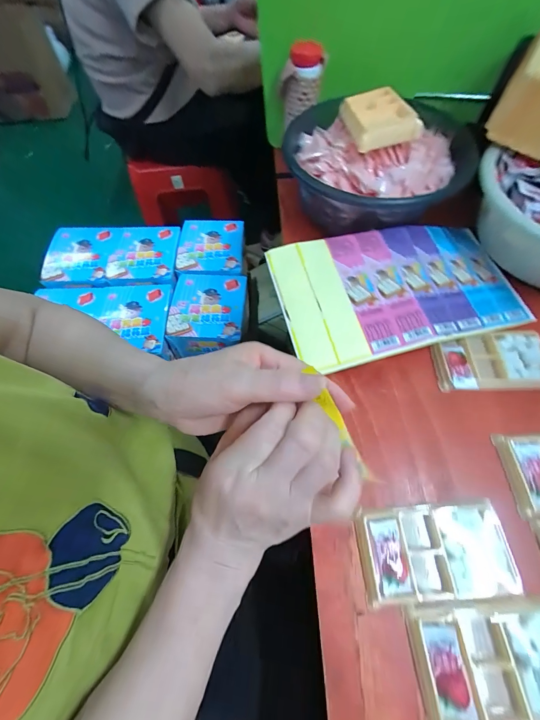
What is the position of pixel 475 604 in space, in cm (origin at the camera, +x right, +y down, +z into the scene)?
(18.1, 21.5, 26.0)

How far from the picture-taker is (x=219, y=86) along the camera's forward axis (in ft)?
2.108

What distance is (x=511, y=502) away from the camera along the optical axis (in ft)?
0.961

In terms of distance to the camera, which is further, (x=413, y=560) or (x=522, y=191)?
(x=522, y=191)

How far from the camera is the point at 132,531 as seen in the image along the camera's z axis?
239mm

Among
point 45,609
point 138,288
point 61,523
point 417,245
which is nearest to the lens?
point 45,609

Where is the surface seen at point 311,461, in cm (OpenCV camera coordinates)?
(2.4, 6.0, 17.3)

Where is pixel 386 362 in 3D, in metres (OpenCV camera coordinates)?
(0.140, 0.003, 0.353)

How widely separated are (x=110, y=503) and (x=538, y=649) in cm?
36.9

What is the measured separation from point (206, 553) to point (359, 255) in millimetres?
371

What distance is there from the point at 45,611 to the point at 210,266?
59.0cm

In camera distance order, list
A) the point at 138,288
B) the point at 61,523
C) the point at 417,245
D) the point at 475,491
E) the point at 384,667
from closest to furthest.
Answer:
the point at 61,523 < the point at 384,667 < the point at 475,491 < the point at 417,245 < the point at 138,288

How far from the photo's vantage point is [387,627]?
26.3 cm

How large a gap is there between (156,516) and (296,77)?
615mm

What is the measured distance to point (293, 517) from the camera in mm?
183

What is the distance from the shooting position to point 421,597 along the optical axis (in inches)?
10.33

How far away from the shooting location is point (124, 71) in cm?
69.6

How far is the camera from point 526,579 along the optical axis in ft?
0.874

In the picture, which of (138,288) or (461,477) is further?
(138,288)

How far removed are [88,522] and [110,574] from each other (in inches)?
1.79

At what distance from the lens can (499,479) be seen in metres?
0.305

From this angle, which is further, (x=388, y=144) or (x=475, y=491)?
(x=388, y=144)

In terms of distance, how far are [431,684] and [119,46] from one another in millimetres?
1143
